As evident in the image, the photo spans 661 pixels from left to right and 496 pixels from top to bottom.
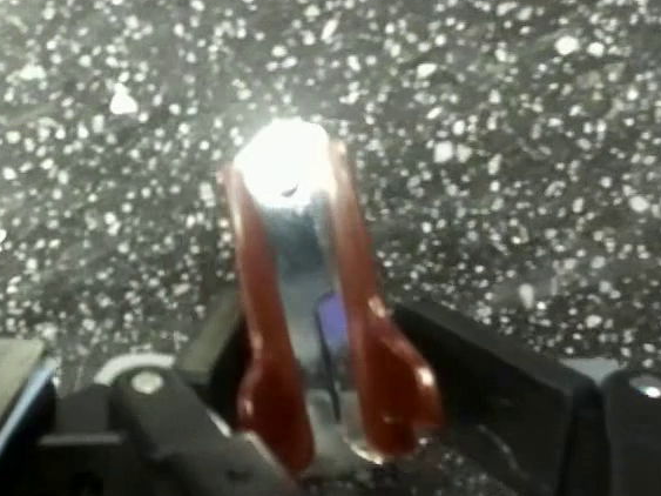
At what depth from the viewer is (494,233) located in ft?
0.64

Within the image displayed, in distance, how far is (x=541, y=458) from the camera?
0.10 metres

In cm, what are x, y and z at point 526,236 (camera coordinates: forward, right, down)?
(19.6, 4.1, -0.2)

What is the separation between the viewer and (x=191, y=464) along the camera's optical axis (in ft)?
0.33

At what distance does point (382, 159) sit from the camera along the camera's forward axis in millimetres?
184

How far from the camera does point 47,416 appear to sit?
11.6 centimetres

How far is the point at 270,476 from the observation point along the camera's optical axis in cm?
9.5

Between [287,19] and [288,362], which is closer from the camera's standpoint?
[288,362]

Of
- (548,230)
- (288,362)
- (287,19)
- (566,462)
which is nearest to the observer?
(566,462)

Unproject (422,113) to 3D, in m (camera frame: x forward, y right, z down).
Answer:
(0.184, 0.018, -0.028)

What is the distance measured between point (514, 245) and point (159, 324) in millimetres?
79

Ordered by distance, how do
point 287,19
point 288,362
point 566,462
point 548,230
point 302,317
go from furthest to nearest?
point 548,230 > point 287,19 > point 302,317 > point 288,362 > point 566,462

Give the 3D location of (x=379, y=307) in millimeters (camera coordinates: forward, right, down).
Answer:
(148, 8, 10)

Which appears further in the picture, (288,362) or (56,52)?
(56,52)

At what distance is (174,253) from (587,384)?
8.5 centimetres

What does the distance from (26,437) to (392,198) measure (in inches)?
4.02

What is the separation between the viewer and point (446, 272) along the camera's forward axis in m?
0.19

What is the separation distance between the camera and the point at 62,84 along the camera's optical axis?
0.17 m

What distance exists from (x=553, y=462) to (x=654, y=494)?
10mm

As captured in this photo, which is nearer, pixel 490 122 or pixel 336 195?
pixel 336 195

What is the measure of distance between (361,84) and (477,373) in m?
0.07

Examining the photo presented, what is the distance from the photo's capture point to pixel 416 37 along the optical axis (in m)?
0.18

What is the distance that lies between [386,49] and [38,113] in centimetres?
7.2
